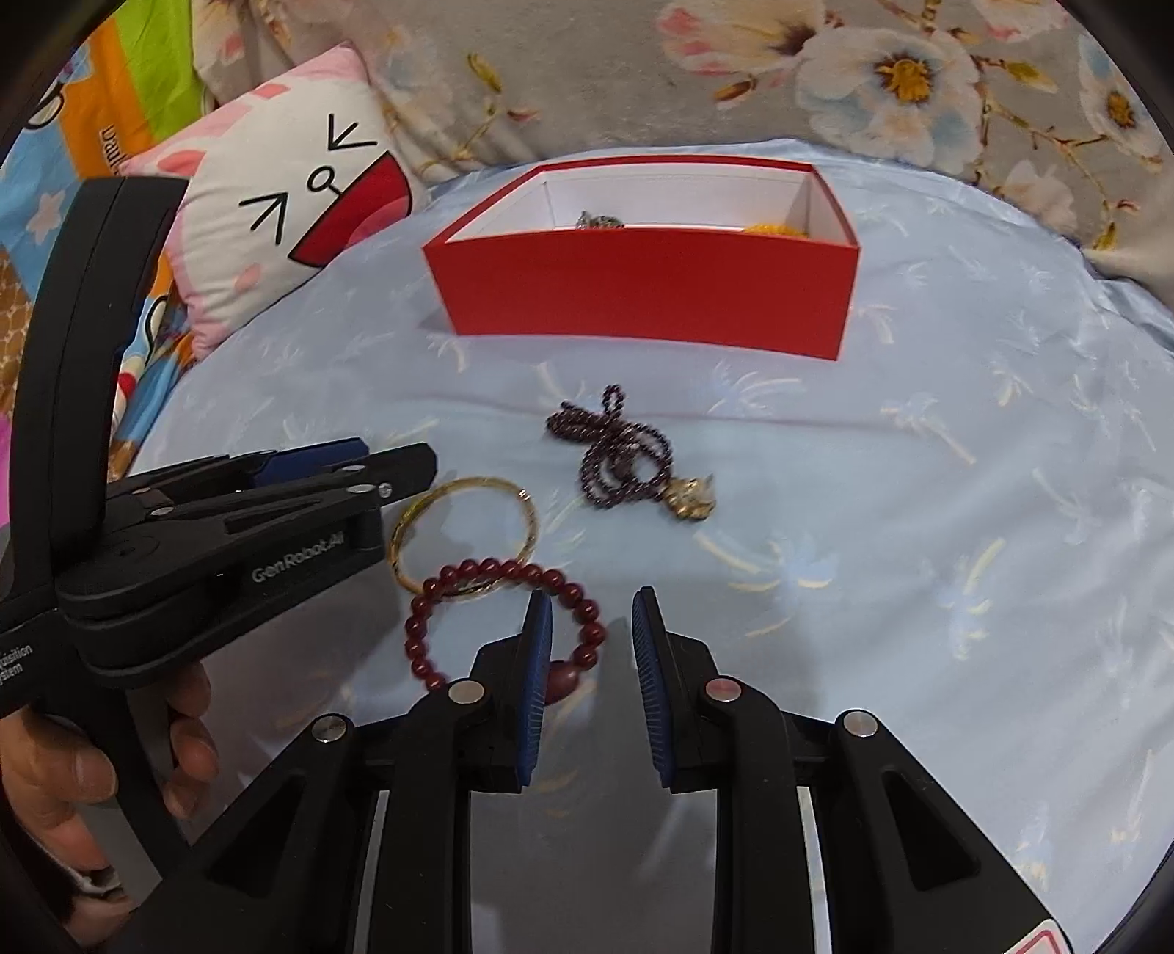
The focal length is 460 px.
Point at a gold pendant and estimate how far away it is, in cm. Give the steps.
Position in the image: (690, 498)
Opposite edges: (663, 501), (715, 497)
Size in pixels = √((715 − 663)² + (501 − 497)²) = 52 px
Physical size ≈ 2.0 cm
Distance from the camera = focal length × physical size / size in pixels = 460 × 2.0 / 52 = 17.7 cm
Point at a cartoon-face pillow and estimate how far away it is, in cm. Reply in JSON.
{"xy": [295, 170], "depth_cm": 35.1}
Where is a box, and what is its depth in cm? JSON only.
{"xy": [682, 273], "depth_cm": 19.5}
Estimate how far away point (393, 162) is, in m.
0.441
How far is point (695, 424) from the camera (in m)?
0.191
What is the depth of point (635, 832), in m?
0.103
